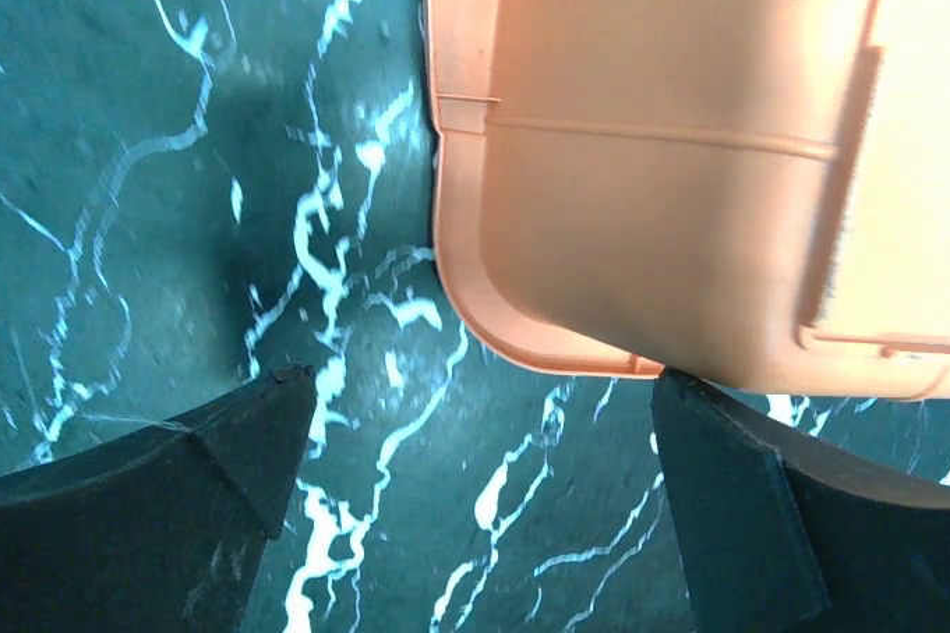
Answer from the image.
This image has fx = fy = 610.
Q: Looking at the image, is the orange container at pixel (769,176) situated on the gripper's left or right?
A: right
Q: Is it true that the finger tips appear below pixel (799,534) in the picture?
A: no
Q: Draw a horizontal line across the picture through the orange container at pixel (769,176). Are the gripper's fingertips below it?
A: yes
